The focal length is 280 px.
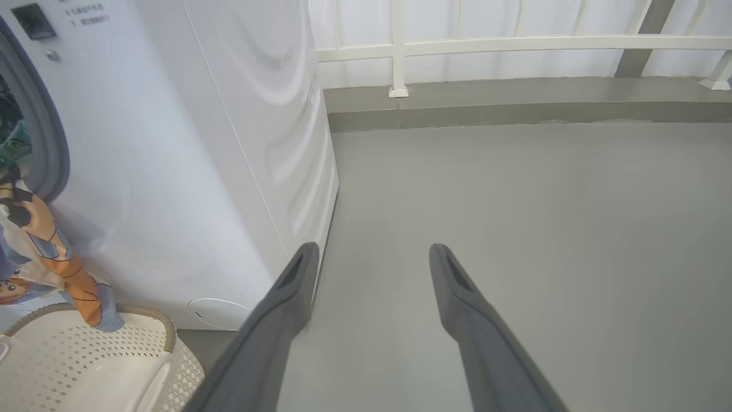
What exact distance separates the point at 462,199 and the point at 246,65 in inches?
22.42

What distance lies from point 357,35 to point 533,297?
100.5 centimetres

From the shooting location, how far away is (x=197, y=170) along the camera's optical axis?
0.246 meters

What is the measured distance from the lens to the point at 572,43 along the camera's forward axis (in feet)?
2.988

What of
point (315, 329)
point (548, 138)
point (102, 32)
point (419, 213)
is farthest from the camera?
point (548, 138)

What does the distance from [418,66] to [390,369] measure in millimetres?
1108

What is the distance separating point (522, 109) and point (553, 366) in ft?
2.806

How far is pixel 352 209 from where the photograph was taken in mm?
726

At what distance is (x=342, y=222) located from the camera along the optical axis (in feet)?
2.263

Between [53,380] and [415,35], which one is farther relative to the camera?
[415,35]

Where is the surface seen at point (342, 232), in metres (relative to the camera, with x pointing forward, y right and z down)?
(0.669, -0.053, 0.009)

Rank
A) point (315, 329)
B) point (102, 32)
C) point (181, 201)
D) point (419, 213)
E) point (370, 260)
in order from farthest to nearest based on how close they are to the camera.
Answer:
point (419, 213), point (370, 260), point (315, 329), point (181, 201), point (102, 32)

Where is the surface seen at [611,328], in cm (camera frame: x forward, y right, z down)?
(44.3, 40.3, 16.4)

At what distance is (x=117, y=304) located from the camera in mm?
398

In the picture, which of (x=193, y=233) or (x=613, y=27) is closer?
(x=193, y=233)

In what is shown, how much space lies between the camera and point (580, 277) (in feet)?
1.706

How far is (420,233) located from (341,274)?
204 mm

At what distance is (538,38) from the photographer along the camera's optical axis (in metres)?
0.913

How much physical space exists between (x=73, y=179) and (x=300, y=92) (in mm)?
328

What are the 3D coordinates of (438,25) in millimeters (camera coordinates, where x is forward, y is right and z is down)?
(957, 257, -705)

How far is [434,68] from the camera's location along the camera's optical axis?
3.647ft

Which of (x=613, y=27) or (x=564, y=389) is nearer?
(x=564, y=389)

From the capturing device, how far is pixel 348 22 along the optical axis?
3.168ft
